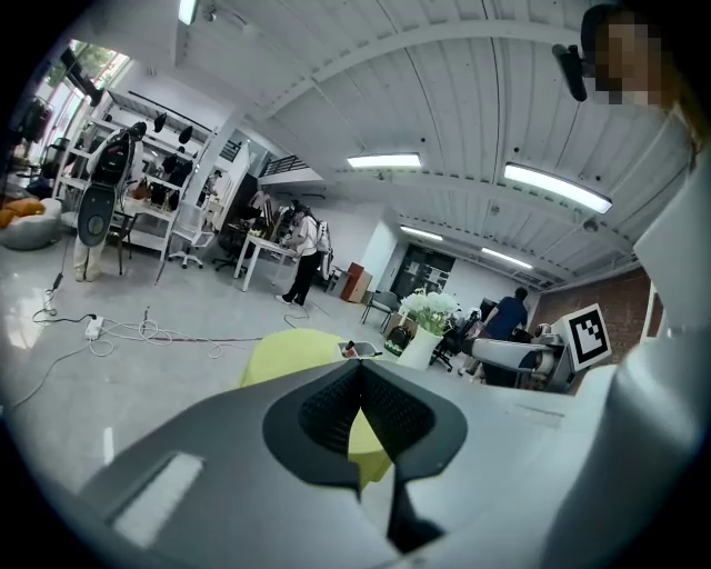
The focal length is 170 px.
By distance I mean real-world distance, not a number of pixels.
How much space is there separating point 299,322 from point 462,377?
2.764 m

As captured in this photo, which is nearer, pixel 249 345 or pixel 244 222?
pixel 249 345

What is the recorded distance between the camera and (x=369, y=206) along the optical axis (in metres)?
4.413

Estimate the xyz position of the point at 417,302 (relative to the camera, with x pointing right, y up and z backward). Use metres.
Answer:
(0.159, -0.062, -0.438)

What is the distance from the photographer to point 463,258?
4.428 meters

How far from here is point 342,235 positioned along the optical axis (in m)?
4.645

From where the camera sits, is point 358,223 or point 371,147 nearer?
point 371,147

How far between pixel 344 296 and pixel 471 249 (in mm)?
3674

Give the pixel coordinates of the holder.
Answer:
(359, 349)

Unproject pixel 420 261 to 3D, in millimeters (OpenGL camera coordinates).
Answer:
(1926, 563, -5000)

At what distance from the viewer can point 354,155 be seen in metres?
2.661

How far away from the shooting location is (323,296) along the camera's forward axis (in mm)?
3776

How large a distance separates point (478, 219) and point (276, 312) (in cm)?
397.3

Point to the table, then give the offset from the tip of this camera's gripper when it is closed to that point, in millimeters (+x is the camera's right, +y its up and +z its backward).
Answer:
(289, 353), offset (-211, -166, -342)

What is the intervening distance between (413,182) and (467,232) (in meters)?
2.158

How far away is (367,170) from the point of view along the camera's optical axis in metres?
3.074

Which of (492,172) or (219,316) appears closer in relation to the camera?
(219,316)

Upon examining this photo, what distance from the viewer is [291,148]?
2.682 meters

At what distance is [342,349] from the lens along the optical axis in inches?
18.90
